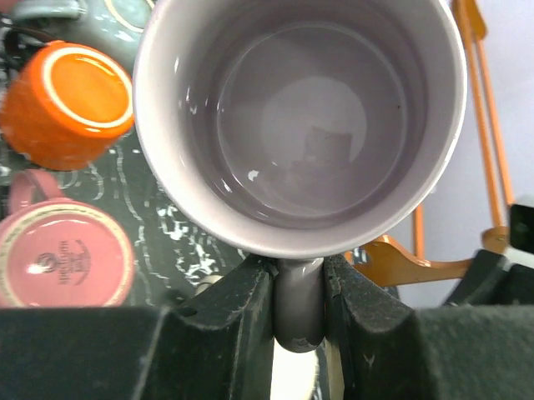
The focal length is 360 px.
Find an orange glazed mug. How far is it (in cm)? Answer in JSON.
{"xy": [66, 103], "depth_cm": 27.4}
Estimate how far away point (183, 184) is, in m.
0.104
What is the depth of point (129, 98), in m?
0.317
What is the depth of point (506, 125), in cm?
69.9
